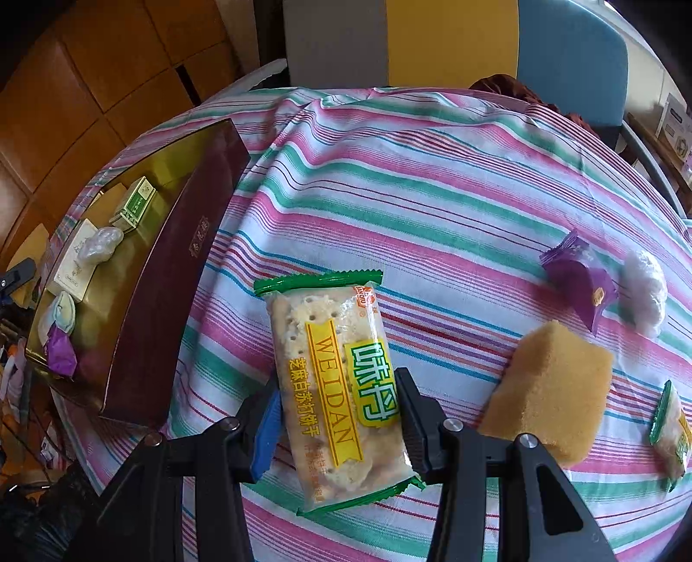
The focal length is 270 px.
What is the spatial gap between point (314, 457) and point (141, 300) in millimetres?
121

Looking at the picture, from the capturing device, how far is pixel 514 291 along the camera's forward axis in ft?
0.459

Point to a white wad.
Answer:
(646, 292)

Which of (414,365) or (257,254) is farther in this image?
(257,254)

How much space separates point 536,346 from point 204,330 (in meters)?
0.176

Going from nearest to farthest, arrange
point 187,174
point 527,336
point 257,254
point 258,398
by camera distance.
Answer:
1. point 258,398
2. point 527,336
3. point 257,254
4. point 187,174

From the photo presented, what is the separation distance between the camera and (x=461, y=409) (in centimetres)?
11.7

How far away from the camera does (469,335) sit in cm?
13.3

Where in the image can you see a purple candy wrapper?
[580, 285]

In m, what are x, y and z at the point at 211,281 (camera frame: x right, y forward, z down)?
(-0.091, 0.173, -0.014)

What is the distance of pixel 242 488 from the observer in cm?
10.7

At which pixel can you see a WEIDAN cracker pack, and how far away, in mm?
[333, 376], 100 mm

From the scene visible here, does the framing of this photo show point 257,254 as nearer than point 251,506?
No

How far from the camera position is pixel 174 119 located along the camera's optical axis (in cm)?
42.2

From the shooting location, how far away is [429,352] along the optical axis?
0.133 m

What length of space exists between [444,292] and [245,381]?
0.406 ft

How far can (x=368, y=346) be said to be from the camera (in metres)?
0.105

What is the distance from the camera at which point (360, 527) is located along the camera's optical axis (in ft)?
0.312

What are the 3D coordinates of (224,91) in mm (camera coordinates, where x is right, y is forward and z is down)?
(-339, 538, -616)

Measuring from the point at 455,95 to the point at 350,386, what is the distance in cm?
35.3

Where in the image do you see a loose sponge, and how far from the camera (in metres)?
[553, 389], 0.081 metres
